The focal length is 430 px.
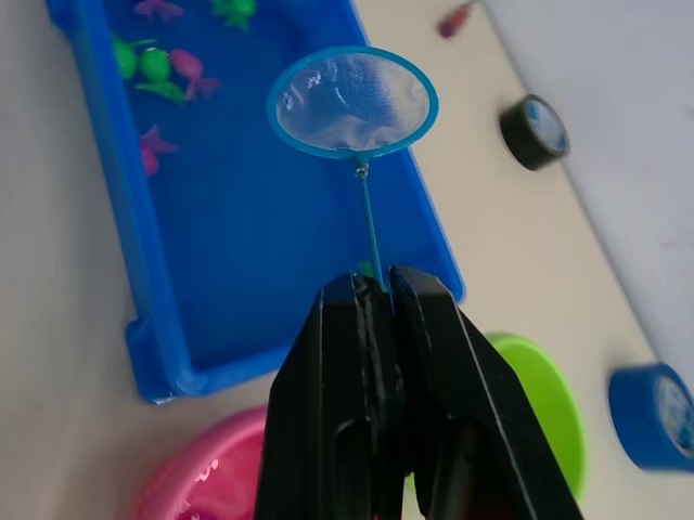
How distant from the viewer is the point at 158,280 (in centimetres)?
19.5

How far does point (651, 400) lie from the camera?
47.1cm

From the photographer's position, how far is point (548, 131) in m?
0.57

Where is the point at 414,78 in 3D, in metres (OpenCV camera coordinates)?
(0.032, -0.083, 0.198)

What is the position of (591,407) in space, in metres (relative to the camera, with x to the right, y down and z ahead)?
(0.277, 0.171, 0.473)

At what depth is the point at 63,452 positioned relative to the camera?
203 mm

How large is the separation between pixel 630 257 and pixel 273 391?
70.6cm

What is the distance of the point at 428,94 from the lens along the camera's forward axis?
196 mm

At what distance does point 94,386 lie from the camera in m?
0.22

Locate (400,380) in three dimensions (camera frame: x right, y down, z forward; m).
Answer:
(0.008, 0.019, 0.064)

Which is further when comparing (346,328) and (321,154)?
(321,154)

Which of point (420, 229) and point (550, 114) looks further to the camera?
point (550, 114)

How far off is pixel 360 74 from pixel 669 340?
655 mm

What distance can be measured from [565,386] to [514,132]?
0.35 metres

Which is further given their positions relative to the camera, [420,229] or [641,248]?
[641,248]

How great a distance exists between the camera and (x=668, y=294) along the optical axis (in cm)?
59.8

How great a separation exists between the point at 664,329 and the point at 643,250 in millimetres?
120

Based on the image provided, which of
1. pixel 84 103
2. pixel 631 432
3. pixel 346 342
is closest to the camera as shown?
pixel 346 342

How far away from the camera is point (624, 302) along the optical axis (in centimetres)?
61.0

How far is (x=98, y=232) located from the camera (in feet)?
0.80

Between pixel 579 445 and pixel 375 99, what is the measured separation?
0.28m

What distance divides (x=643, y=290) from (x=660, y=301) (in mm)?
26

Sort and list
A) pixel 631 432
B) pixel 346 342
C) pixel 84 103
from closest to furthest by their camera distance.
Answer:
1. pixel 346 342
2. pixel 84 103
3. pixel 631 432
